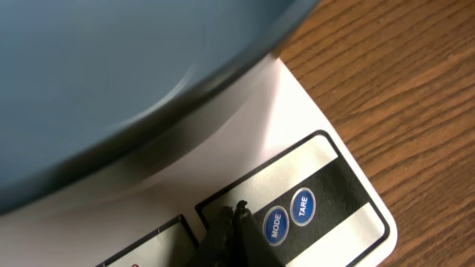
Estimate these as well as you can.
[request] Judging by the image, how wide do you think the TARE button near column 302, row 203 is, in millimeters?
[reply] Around 11 mm.
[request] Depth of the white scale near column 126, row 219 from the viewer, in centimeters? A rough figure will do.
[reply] Around 9 cm.
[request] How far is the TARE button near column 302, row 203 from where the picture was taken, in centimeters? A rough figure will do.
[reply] Around 10 cm.
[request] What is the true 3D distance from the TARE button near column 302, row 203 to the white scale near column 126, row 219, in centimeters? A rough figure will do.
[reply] Around 7 cm.
